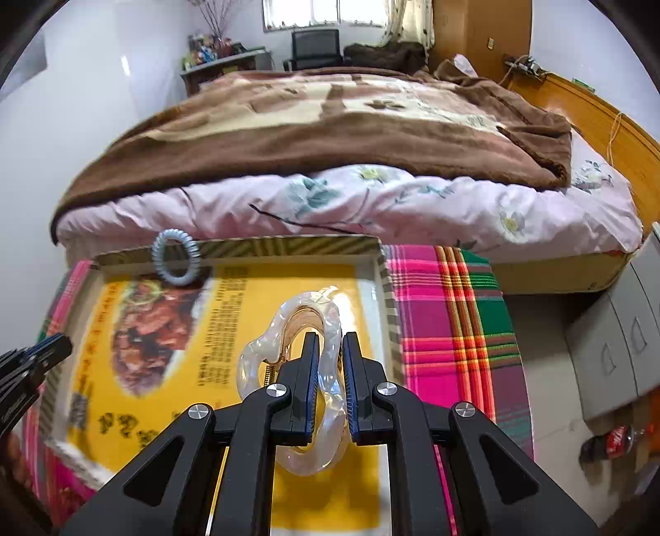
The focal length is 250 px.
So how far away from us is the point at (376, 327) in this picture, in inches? About 7.3 in from the camera.
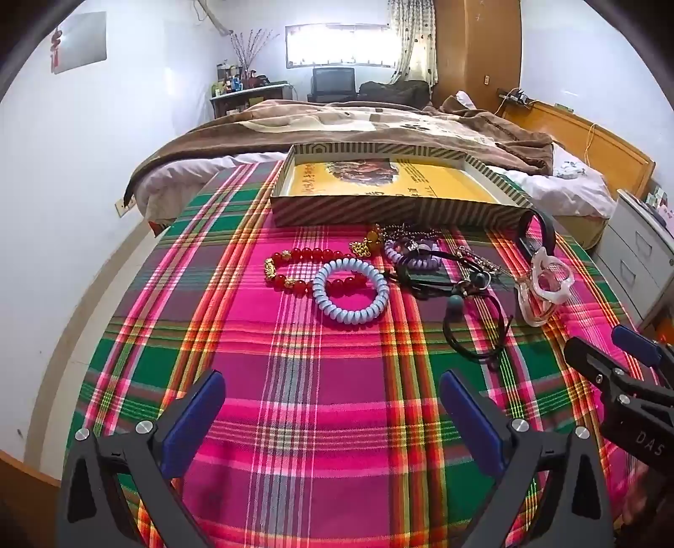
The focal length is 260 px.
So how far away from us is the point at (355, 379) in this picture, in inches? About 5.8 in from the camera.
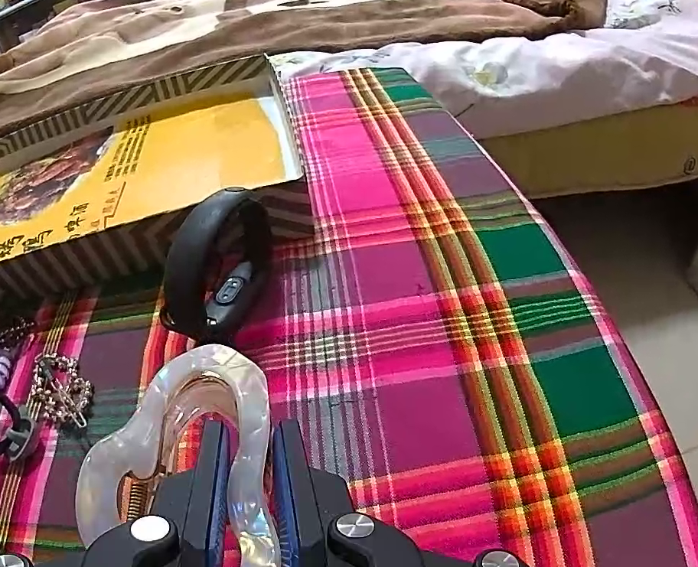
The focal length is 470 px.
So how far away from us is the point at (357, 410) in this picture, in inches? About 6.5 in from the camera.
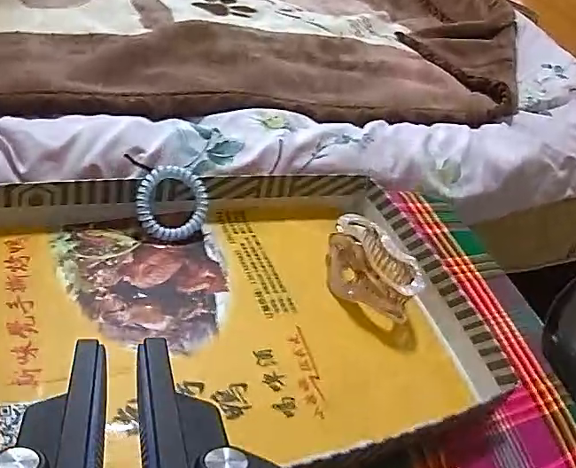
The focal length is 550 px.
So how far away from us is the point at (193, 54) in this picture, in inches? About 31.9 in from the camera.
